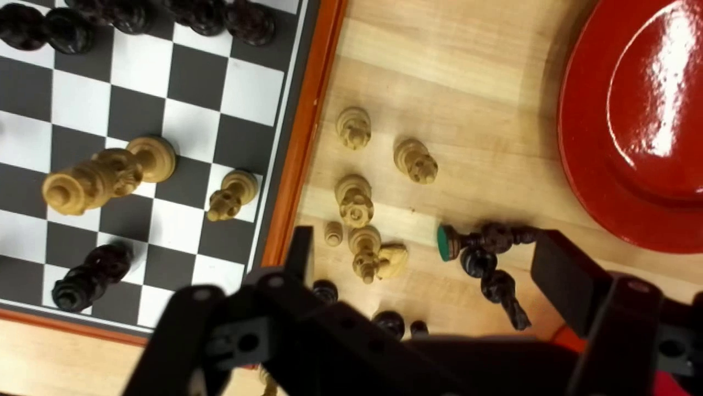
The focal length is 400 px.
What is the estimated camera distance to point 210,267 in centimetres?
33.4

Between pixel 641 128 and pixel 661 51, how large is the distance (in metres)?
0.06

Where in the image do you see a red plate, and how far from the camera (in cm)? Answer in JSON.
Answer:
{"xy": [648, 181], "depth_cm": 33.3}

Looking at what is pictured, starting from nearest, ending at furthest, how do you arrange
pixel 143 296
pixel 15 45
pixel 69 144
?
pixel 15 45
pixel 69 144
pixel 143 296

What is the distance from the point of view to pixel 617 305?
0.329 ft

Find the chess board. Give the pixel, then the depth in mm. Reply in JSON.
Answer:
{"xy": [299, 148], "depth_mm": 307}

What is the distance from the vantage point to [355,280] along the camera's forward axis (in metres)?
0.36

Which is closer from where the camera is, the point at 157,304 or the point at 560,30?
the point at 560,30

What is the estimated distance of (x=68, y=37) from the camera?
0.859 feet

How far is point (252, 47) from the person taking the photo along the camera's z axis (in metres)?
0.28

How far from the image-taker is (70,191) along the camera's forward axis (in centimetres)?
20.8

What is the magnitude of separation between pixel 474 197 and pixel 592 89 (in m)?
0.12

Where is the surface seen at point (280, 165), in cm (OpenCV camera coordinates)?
(-5.5, -2.5, 30.8)

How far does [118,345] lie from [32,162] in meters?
0.18

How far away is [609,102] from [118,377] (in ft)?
1.61

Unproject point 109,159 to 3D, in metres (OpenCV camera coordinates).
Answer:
(-0.147, -0.024, 0.244)

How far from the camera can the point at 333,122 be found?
12.53 inches

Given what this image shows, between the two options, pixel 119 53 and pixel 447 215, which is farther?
pixel 447 215

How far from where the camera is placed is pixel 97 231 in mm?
324
